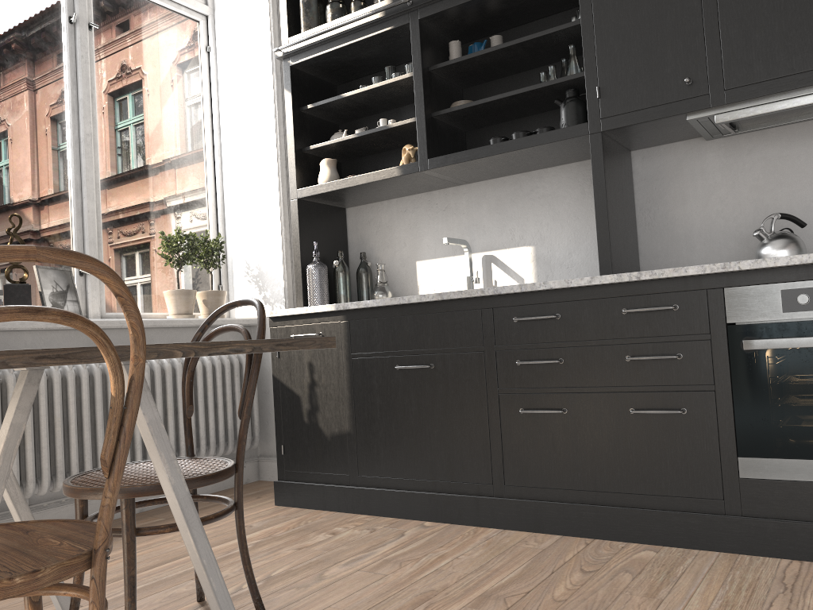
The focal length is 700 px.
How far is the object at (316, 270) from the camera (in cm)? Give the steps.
Opposite edges: (315, 241), (318, 305)
True size ≈ 33.0 cm
Size in pixels = √((318 − 315)² + (305 − 241)²) = 64 px
Distance from the camera = focal length × true size ÷ size in pixels = 700 × 33.0 ÷ 64 = 360.9 cm
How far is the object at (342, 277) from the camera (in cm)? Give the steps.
Opposite edges: (340, 250), (343, 302)
True size ≈ 27.1 cm
Size in pixels = √((343 − 340)² + (302 − 250)²) = 52 px
Distance from the camera = focal length × true size ÷ size in pixels = 700 × 27.1 ÷ 52 = 364.8 cm
